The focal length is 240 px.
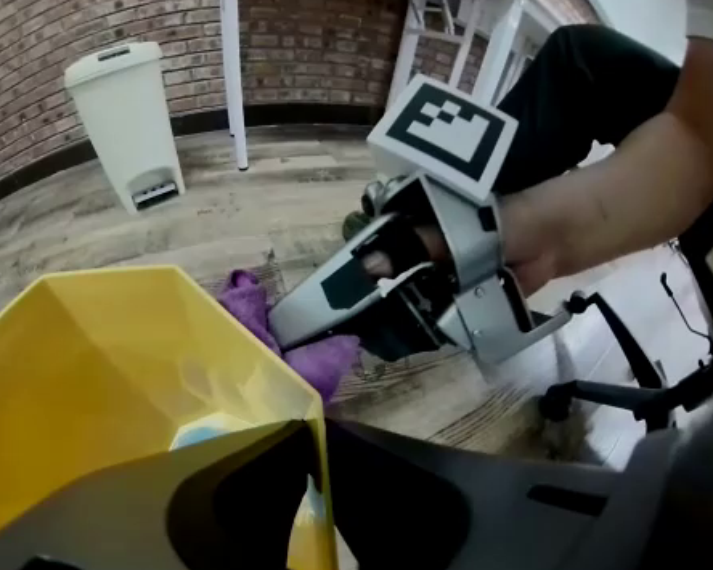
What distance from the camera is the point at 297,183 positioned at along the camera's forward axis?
0.686 m

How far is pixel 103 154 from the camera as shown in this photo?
1.106ft

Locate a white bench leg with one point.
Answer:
(225, 45)

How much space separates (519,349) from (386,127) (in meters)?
0.139

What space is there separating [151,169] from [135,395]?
1.975 feet

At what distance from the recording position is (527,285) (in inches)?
5.74

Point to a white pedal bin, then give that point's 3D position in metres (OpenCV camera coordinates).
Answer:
[122, 118], at (-0.468, -0.378, 0.312)

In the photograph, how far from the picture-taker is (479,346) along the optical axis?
0.426ft

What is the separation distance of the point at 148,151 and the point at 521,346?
74.4 cm

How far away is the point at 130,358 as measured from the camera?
0.121m

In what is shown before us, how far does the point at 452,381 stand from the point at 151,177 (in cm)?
84.4

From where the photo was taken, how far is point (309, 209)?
24.29 inches

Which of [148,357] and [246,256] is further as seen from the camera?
[246,256]

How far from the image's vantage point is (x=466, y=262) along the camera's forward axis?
0.360 ft

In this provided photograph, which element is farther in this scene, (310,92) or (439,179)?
(310,92)

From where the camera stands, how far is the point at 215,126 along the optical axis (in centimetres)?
85.8

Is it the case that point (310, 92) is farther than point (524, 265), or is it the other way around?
point (310, 92)

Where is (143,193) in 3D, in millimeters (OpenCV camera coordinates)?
(-552, -263, 476)

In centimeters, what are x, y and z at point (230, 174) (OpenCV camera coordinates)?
(-37.9, -35.8, 65.9)
